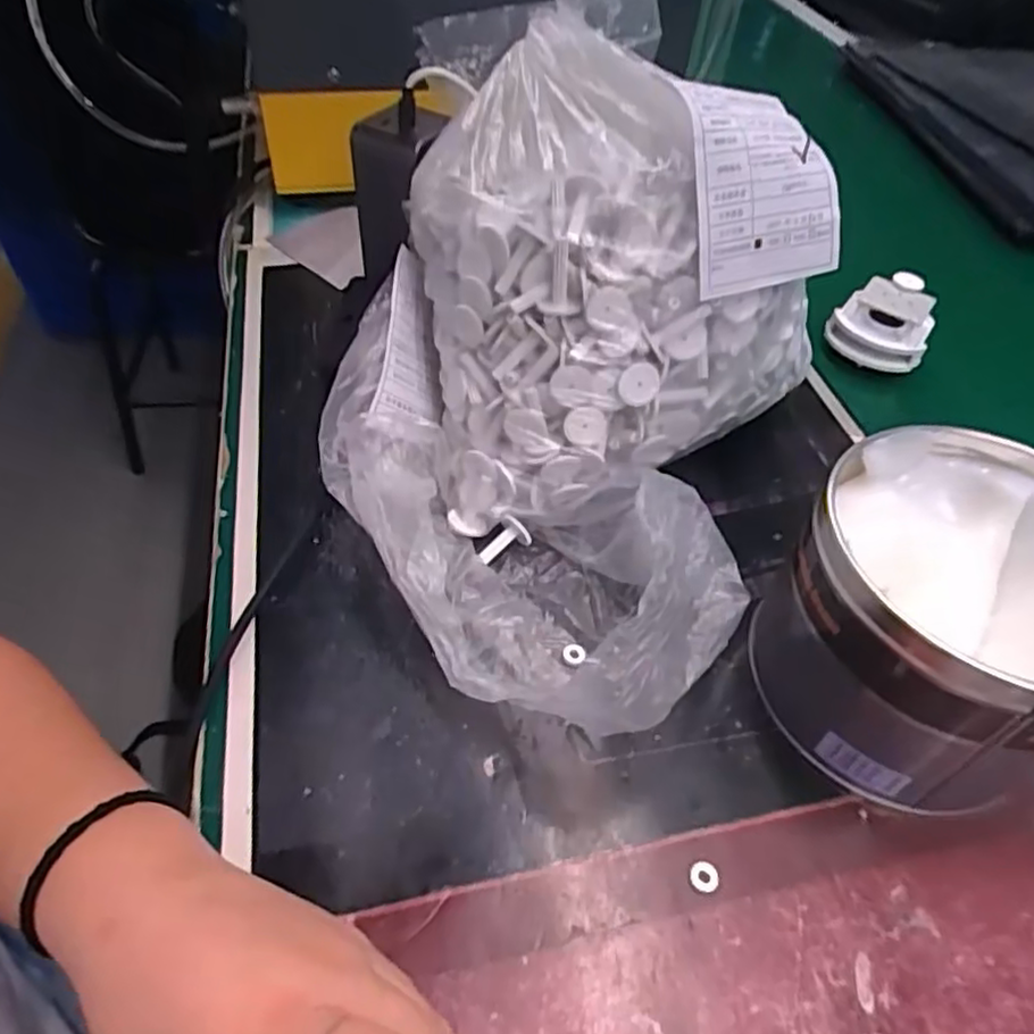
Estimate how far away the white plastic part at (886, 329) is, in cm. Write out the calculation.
Edge pixels: (825, 322), (935, 322)
Real size ≈ 7.6 cm
Size in the image = 935 - 825 = 110 px
Focal length ≈ 730 px
Distance = focal length * real size / size in the image = 730 * 7.6 / 110 = 50.4 cm
